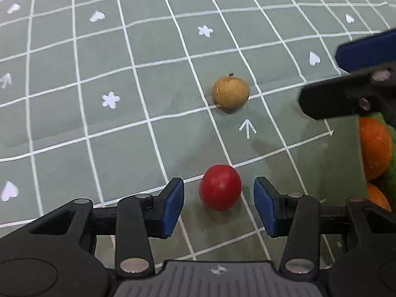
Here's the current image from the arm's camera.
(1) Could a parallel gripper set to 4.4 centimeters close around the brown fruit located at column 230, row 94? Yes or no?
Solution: yes
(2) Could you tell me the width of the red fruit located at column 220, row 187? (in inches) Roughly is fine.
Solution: 1 inch
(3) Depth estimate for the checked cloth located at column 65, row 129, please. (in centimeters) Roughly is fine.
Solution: 18 centimeters
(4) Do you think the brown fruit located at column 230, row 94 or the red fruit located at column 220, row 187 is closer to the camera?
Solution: the red fruit
